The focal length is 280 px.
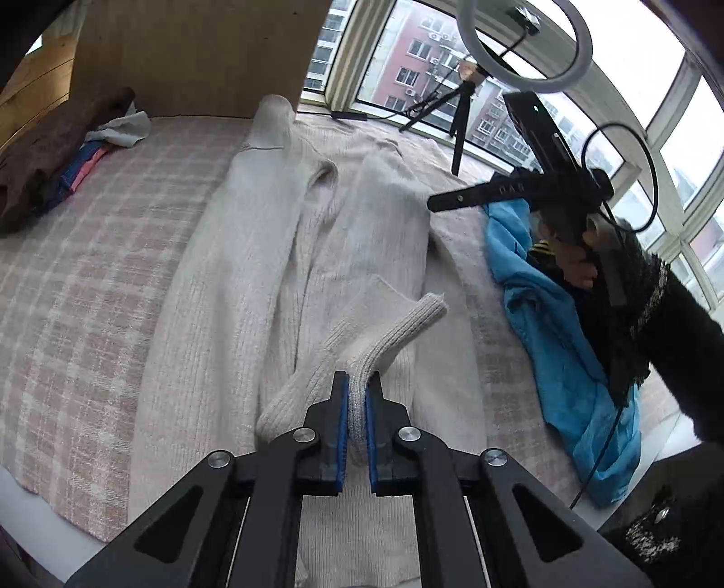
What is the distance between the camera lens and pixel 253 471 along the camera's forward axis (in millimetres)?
65

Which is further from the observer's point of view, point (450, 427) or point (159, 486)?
point (450, 427)

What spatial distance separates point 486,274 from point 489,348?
107 mm

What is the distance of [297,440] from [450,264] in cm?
26.9

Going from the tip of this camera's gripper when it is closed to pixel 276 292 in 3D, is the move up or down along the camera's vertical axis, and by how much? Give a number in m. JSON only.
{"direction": "up", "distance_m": 0.045}

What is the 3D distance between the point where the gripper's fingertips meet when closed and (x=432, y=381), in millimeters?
105

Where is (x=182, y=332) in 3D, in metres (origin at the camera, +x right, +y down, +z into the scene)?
(-0.109, 0.016, 0.150)

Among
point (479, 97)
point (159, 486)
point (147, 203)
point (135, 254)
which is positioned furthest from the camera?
point (479, 97)

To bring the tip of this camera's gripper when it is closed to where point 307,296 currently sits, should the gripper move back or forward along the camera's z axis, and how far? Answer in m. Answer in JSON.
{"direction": "forward", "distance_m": 0.075}

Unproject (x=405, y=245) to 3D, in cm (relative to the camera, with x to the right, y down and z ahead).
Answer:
(4.8, -6.2, 27.1)

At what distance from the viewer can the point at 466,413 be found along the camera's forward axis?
0.206 metres

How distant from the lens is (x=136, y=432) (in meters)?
0.113

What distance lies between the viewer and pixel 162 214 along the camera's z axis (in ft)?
0.712

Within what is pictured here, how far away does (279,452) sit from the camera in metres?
0.069

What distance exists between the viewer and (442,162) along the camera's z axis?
0.475 meters

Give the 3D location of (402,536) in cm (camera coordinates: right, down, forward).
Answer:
(3.0, 15.2, 13.7)

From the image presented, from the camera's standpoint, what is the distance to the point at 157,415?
12.1cm

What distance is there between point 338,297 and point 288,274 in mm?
43

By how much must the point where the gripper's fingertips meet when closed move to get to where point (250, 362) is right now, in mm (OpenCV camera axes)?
(-59, -4, 16)

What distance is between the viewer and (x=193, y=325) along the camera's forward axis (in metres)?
0.154

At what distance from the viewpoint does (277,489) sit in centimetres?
5.5

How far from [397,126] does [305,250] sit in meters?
0.486

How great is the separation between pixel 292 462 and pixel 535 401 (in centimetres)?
26.7

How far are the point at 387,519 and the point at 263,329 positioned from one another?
14.6 cm

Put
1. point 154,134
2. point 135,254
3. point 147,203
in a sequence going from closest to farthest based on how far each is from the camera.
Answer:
1. point 135,254
2. point 147,203
3. point 154,134

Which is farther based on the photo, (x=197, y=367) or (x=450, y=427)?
(x=450, y=427)

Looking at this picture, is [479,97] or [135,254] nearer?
[135,254]
